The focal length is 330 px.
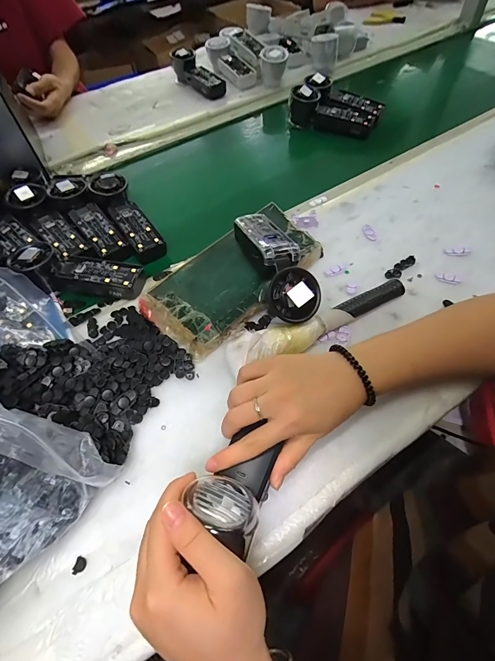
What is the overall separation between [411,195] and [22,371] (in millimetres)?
561

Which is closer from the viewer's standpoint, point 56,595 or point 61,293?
point 56,595

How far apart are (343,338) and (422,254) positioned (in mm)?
173

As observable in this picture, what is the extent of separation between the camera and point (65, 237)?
483 mm

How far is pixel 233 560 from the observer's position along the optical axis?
19.6cm

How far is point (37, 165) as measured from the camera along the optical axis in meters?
0.56

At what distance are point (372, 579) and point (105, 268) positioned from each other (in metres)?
0.53

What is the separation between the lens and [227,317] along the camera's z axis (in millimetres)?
377

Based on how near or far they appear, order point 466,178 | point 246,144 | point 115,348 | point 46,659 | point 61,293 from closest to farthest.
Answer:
1. point 46,659
2. point 115,348
3. point 61,293
4. point 466,178
5. point 246,144

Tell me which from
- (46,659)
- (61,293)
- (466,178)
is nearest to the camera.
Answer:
(46,659)

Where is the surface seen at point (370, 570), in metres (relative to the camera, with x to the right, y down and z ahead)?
(0.160, 0.312, 0.430)

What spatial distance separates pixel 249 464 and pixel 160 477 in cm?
9.2

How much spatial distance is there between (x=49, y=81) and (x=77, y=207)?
0.41m

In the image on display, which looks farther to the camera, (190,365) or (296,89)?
(296,89)

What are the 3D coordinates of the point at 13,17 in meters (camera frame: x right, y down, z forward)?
(-0.563, -0.751, 0.794)

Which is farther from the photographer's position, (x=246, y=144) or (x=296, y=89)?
(x=246, y=144)

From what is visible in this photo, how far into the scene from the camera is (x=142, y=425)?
33.5 cm

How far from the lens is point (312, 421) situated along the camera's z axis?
27.0cm

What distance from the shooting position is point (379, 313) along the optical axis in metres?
0.39

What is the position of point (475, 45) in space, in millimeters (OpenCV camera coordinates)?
(582, -726, 843)

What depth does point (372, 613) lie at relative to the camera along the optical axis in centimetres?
39.9

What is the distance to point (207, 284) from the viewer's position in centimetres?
40.4

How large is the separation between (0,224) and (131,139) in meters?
0.31
